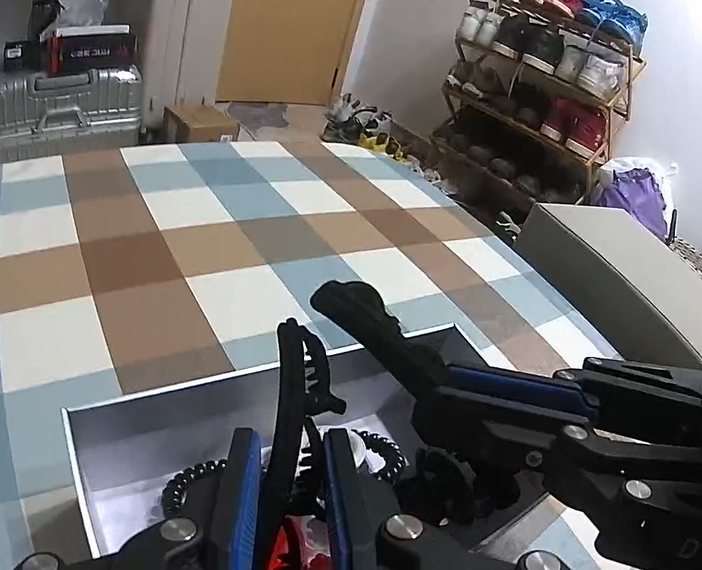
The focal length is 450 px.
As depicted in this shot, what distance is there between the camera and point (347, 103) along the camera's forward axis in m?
2.129

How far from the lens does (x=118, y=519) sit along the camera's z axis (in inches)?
5.94

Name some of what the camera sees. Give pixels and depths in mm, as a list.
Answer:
- grey box (113, 440): 142 mm

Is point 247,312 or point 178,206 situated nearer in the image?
point 247,312

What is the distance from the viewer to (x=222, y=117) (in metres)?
1.358

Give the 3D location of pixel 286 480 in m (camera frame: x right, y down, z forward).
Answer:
(-0.015, 0.048, 0.103)

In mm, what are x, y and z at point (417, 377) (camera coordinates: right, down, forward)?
(20, 27, 133)

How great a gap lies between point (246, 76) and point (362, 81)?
2.130 ft

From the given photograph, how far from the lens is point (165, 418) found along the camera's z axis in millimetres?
151

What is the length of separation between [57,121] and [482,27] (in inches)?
54.85

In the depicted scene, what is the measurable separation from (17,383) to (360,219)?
0.325 metres

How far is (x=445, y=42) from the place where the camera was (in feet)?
6.120

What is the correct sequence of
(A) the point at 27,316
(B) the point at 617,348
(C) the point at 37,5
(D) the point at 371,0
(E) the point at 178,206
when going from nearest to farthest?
(A) the point at 27,316, (E) the point at 178,206, (B) the point at 617,348, (C) the point at 37,5, (D) the point at 371,0

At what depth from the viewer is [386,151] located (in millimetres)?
1687

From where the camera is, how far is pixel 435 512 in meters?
0.155

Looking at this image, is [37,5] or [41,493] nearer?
[41,493]

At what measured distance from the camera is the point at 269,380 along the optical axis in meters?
0.171

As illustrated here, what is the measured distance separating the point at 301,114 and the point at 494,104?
1.056 metres
